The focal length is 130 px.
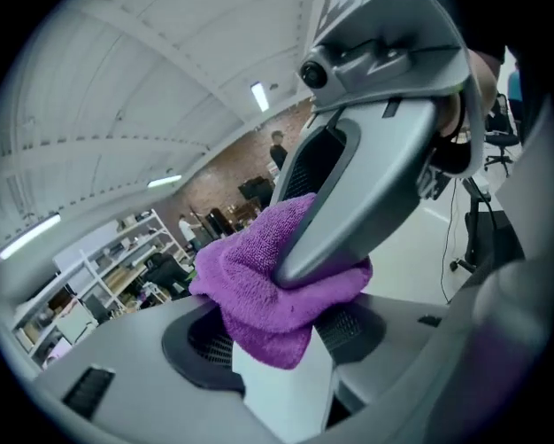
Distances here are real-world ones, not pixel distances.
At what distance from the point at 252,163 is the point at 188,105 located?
2372mm

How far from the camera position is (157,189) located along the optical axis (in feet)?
10.961

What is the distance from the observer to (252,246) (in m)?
0.080

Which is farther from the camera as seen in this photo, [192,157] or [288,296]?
[192,157]

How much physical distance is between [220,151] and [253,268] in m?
4.600

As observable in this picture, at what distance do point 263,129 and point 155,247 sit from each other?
13.774 ft

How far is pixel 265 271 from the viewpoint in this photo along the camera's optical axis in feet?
0.255

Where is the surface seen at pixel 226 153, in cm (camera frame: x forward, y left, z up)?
(374.2, 155.8, 212.0)

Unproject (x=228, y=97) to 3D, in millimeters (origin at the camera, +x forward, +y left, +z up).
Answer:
(2000, 971, 2486)

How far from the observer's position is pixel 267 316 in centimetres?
7.0

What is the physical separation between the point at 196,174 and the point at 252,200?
2.232 metres

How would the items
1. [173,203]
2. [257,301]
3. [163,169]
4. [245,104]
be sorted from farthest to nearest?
[173,203] → [163,169] → [245,104] → [257,301]

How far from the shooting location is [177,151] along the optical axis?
2.685 meters

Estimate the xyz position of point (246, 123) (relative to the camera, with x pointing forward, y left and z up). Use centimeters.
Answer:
(340.0, 91.5, 294.1)

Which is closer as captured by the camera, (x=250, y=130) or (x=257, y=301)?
(x=257, y=301)

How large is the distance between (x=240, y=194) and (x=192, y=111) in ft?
8.749

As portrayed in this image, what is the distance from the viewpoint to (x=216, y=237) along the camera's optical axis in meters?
4.521

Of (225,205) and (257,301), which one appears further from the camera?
(225,205)

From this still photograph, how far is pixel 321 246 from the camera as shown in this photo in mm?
66

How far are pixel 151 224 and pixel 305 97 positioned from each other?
18.835ft

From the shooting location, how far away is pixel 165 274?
1.335m

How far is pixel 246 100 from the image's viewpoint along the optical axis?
2.404 metres

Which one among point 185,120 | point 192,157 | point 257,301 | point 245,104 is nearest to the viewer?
point 257,301
